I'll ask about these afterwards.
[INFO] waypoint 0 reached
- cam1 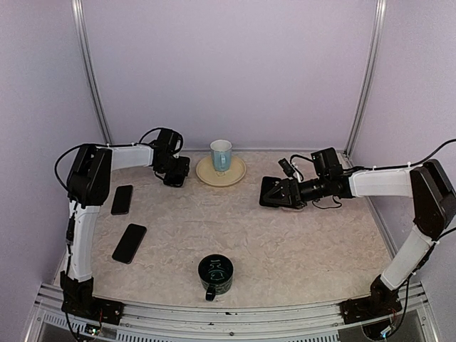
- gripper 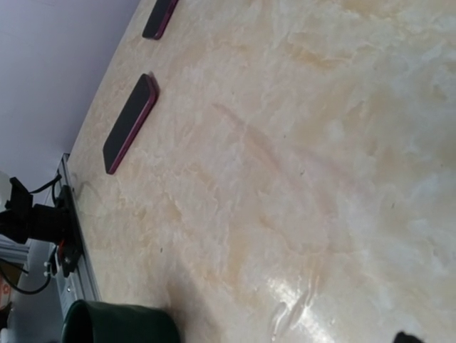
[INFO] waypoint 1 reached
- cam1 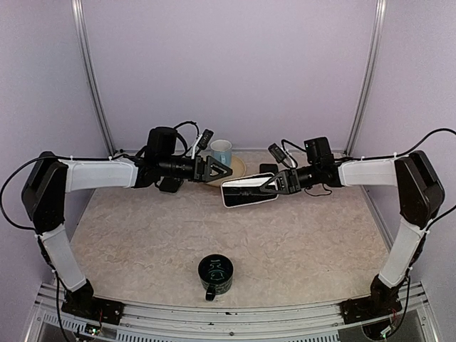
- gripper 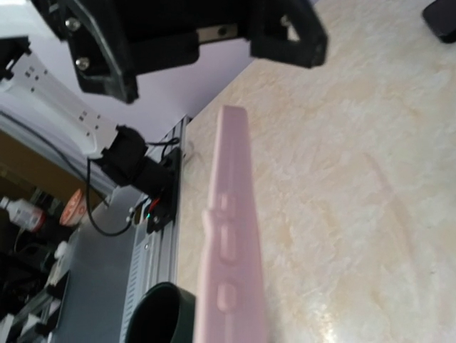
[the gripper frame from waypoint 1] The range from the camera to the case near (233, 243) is 7.4 centimeters.
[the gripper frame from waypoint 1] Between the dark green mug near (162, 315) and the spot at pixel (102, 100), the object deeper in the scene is the spot at pixel (102, 100).
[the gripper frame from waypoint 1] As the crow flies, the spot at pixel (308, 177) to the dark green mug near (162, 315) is 21.3 centimeters.
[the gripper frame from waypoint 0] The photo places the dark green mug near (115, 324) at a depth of 27.5 centimeters.
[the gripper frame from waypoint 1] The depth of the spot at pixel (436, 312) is 21.6 centimeters.
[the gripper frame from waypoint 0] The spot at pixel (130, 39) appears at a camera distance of 63.5 centimeters.
